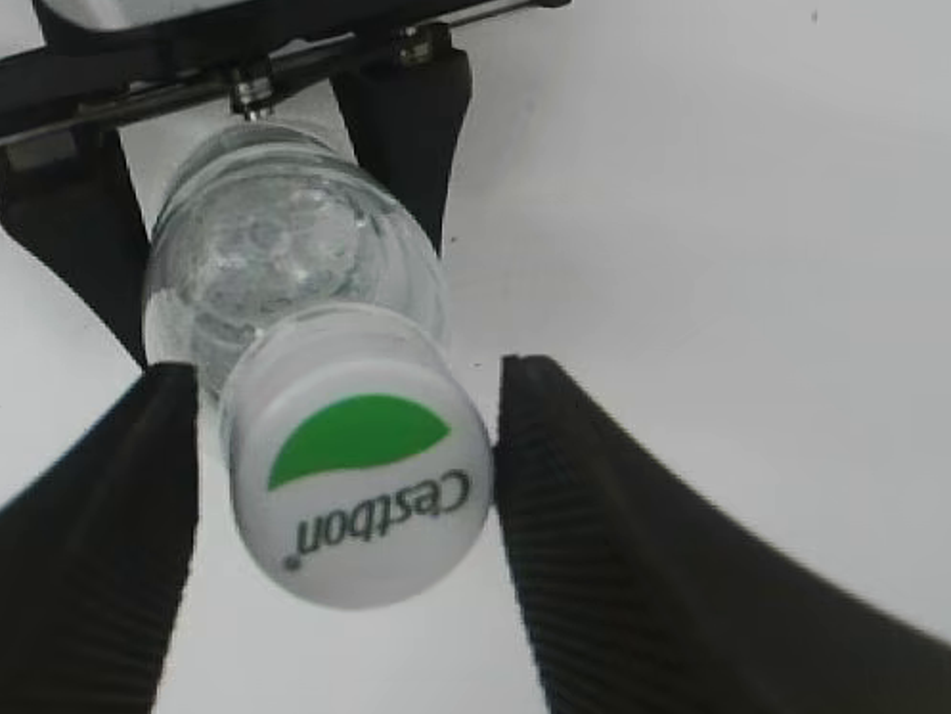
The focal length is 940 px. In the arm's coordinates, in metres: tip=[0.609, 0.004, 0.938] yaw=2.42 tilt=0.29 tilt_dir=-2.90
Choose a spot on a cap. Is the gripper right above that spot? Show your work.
Cap: at (354, 464)
Where the gripper would land: (355, 431)
Error right in the image ≈ -0.003 m
Error up in the image ≈ 0.004 m
Image right, in the arm's axes = (cos(yaw), sin(yaw)) = (cos(2.42), sin(2.42)) = (-0.751, 0.661)
Image up, in the arm's axes = (-sin(yaw), cos(yaw)) = (-0.661, -0.751)
Move = error right · image right + error up · image up = -0.003 · (-0.751, 0.661) + 0.004 · (-0.661, -0.751) = (0.000, -0.005) m
Target = tip + move = (0.609, 0.004) + (0.000, -0.005) = (0.609, -0.001) m
Distance to move = √(0.000² + (-0.005)²) = 0.005 m
Lined up (within 0.02 m)? 0.005 < 0.02, so yes
